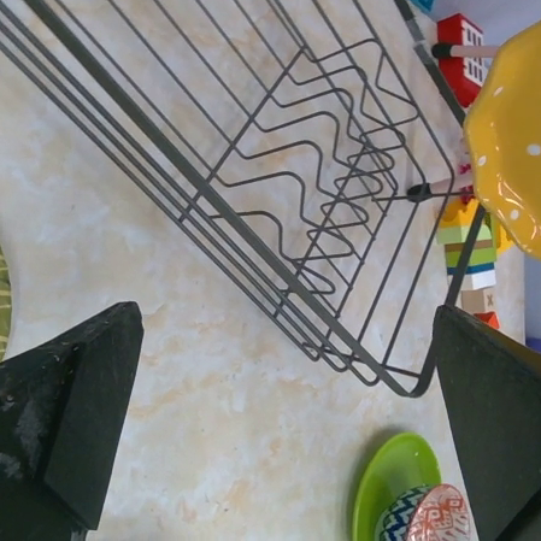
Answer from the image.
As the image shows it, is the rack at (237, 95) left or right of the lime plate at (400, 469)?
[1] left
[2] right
1
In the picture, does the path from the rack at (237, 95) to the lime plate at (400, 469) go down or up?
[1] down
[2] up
1
